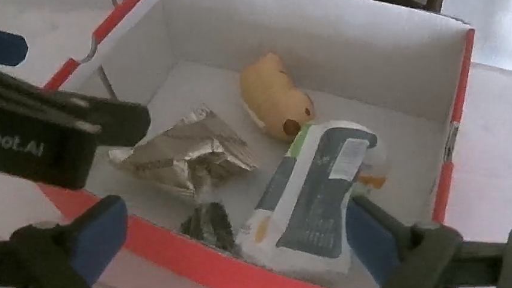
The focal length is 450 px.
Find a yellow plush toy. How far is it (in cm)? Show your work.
Position in the image: (276, 104)
Edges: (252, 116), (293, 85)
Span in pixels = sqrt((293 - 252)**2 + (116 - 85)**2) = 51 px
Real span ~ 3.8 cm
Depth = focal length * real span / span in pixels = 450 * 3.8 / 51 = 33.5 cm
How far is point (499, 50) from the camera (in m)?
0.969
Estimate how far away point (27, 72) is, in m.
0.438
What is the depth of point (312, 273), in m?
0.221
